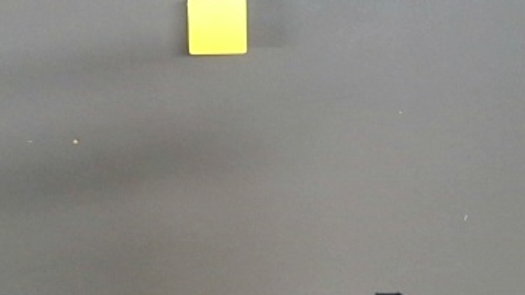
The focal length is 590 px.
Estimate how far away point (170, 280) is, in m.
0.60
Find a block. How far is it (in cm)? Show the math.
Location: (215, 15)
Edge pixels: (188, 25), (245, 25)
Size in pixels = 245 − 188 = 57 px
Real size ≈ 4.9 cm
Depth = focal length × real size ÷ size in pixels = 590 × 4.9 ÷ 57 = 50.7 cm
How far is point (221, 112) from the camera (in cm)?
56.4
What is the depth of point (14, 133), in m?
0.57
